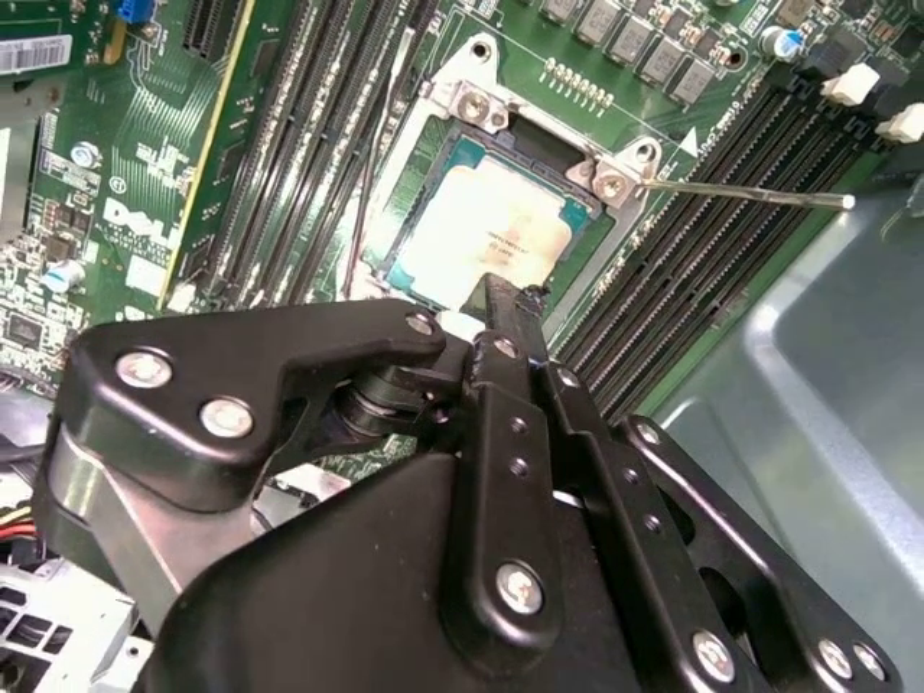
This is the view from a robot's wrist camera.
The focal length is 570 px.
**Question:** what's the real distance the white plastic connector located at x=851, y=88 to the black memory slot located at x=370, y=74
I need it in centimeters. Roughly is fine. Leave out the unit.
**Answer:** 12

